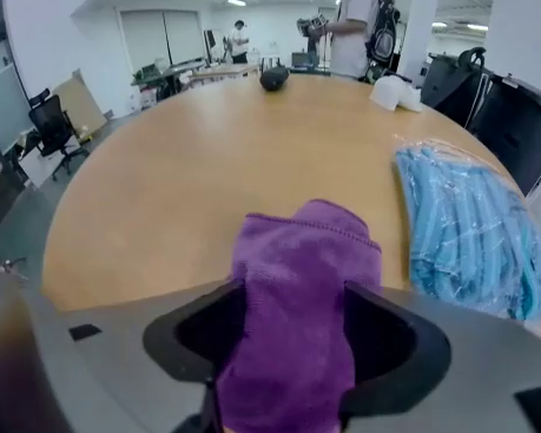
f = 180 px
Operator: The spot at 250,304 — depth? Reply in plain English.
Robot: The camera is 97 mm from the spot at 250,304.
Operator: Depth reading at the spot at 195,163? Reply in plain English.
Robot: About 236 mm.
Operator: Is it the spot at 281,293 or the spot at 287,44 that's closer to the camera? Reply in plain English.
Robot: Closer: the spot at 281,293
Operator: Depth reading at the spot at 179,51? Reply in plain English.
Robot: Looks like 3860 mm.
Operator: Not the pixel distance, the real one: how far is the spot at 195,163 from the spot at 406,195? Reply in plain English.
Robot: About 269 mm, straight-line.
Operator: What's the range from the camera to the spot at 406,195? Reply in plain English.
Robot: Estimated at 158 mm.
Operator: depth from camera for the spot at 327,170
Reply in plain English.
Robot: Close to 208 mm.
